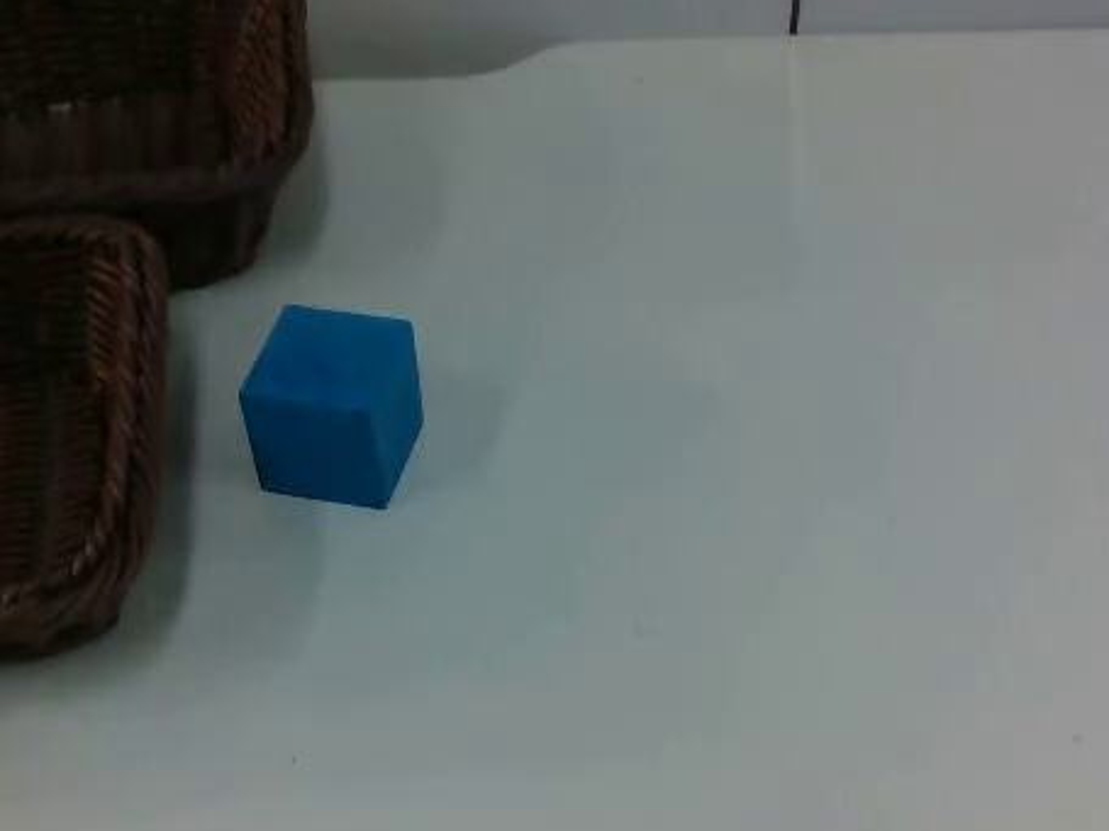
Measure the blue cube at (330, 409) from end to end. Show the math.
True size ≈ 6.8 cm
Edge pixels: (320, 499), (342, 311)
Size in the image = √((342 - 320)² + (499 - 311)²) = 189 px
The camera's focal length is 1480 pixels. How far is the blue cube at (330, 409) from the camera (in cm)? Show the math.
Depth = focal length · true size / size in the image = 1480 · 6.8 / 189 = 53.2 cm
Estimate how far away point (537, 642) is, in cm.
49.4
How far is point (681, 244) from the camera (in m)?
0.624
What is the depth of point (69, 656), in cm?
50.4
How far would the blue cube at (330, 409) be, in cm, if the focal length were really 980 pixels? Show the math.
Depth = focal length · true size / size in the image = 980 · 6.8 / 189 = 35.3 cm
